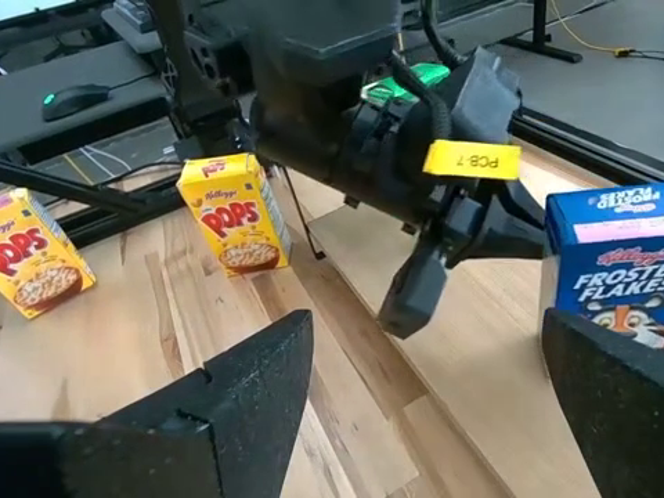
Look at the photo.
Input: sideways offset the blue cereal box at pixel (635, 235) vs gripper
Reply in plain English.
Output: 10.1 centimeters right, approximately.
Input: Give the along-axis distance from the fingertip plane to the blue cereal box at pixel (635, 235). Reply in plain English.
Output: Looks like 10.2 centimeters.
